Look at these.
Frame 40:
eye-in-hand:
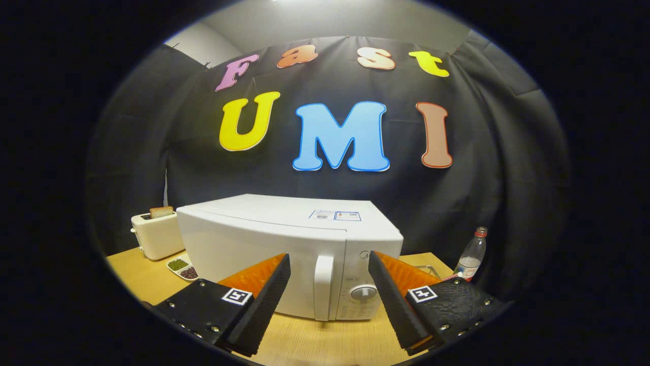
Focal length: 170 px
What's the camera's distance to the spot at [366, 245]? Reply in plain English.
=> Measured from the camera, the spot at [366, 245] is 17.4 cm away.
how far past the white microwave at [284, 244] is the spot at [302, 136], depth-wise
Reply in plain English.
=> Measured from the camera, the spot at [302, 136] sits behind the white microwave at [284, 244] by 41.0 cm.
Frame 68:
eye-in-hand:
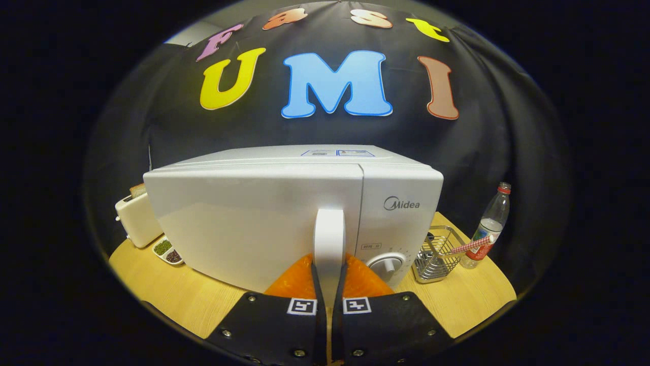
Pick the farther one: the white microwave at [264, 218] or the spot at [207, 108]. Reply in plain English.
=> Seen from the camera, of the white microwave at [264, 218] and the spot at [207, 108] the further one is the spot at [207, 108].
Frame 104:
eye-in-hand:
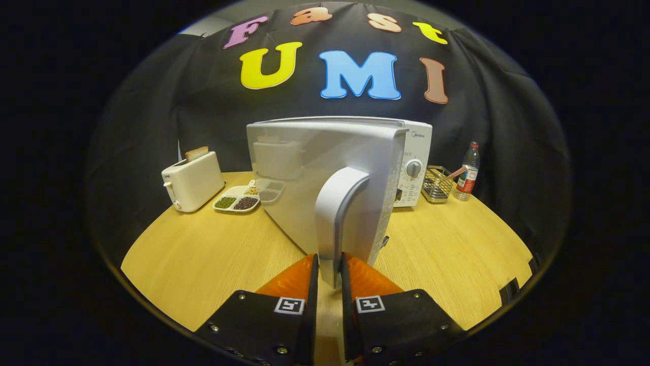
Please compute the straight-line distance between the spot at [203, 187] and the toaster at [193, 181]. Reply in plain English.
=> The vector from the spot at [203, 187] to the toaster at [193, 181] has a length of 6.1 cm.
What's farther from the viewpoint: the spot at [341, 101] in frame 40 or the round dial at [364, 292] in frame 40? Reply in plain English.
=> When the spot at [341, 101] in frame 40 and the round dial at [364, 292] in frame 40 are compared by camera distance, the farther is the spot at [341, 101] in frame 40.
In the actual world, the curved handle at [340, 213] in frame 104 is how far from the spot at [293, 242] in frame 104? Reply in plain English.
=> Measured in 3D, the distance from the curved handle at [340, 213] in frame 104 to the spot at [293, 242] in frame 104 is 25.5 cm.
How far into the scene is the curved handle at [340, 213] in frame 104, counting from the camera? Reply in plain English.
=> The distance from the camera to the curved handle at [340, 213] in frame 104 is 10.3 cm.
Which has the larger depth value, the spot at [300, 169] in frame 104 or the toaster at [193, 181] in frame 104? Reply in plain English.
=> Of the pair the spot at [300, 169] in frame 104 and the toaster at [193, 181] in frame 104, the one farther out is the toaster at [193, 181] in frame 104.
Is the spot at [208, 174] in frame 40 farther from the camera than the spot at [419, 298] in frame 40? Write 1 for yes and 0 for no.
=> 1
